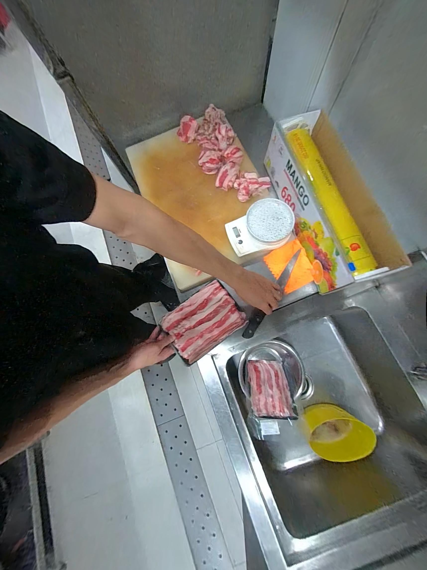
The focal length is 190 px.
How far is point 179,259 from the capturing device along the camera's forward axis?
383 millimetres

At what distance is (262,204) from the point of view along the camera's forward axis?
0.561 metres

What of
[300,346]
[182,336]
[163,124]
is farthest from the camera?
[300,346]

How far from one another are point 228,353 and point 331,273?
38.2 cm

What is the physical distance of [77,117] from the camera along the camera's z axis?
61.8 centimetres

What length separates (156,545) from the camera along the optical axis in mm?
1129

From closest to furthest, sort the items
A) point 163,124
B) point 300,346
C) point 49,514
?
point 163,124 → point 300,346 → point 49,514

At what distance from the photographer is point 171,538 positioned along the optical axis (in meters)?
1.139

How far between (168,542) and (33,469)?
3.000 feet

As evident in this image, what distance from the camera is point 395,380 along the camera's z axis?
0.712 meters

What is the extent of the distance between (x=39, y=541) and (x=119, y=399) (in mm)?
770

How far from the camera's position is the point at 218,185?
2.072 feet

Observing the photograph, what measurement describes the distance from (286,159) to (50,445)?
192.4 centimetres

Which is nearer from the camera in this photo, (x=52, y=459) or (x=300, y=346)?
(x=300, y=346)

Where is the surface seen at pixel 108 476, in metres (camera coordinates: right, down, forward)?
(-0.640, 1.173, 1.155)

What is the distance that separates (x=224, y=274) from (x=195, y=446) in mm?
1291

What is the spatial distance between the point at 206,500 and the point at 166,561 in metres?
0.413

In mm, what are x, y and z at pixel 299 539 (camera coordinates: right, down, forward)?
(228, 675, 502)

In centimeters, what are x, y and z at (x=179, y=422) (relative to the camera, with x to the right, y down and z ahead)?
(-22.3, 88.8, 122.4)

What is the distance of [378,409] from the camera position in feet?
2.470

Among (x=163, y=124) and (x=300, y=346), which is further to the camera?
(x=300, y=346)

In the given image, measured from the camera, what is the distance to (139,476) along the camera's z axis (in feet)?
3.925
